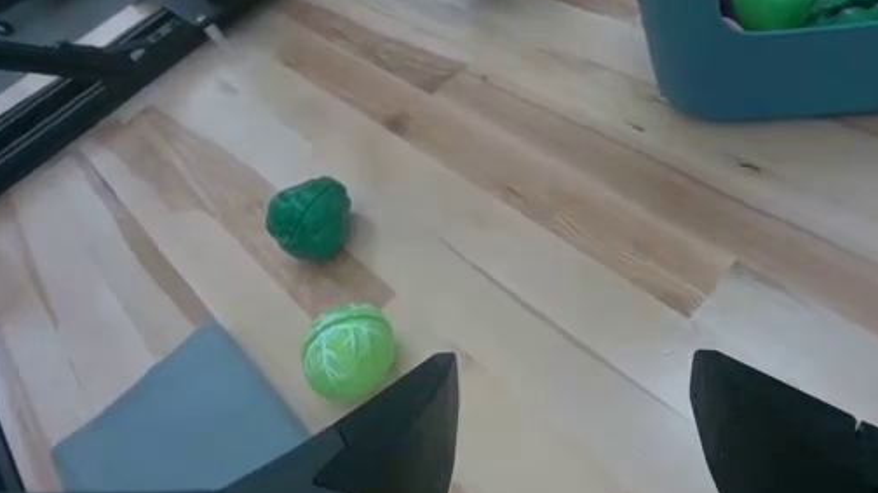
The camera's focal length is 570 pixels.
**Question:** In image coordinates where y increases downward, which object has the smaller y value: the light green toy @ [349, 342] or the dark green broccoli-like toy @ [309, 208]?
**Answer:** the dark green broccoli-like toy

**Question:** If objects in the photo were listed from top to bottom, which of the light green toy @ [349, 342] or the dark green broccoli-like toy @ [309, 208] would come later?
**Answer:** the light green toy

